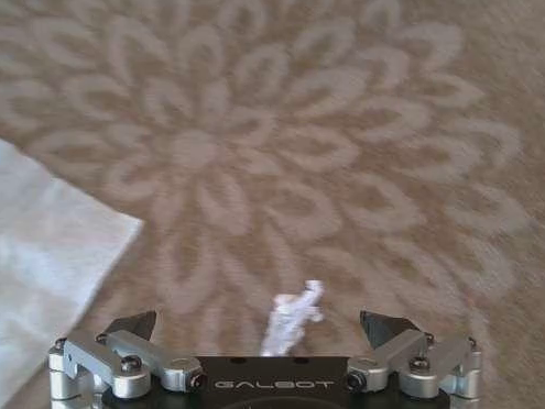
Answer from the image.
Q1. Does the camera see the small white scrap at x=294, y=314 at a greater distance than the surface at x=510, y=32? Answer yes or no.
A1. No.

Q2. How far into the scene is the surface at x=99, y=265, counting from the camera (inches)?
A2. 10.3 inches.

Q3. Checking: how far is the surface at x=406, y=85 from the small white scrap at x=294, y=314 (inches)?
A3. 7.9 inches.

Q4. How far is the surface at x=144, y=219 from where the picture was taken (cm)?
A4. 28.0 centimeters.

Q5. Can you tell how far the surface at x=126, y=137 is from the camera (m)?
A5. 0.302 meters.

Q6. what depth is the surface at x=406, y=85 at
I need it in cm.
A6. 34.6 centimeters.

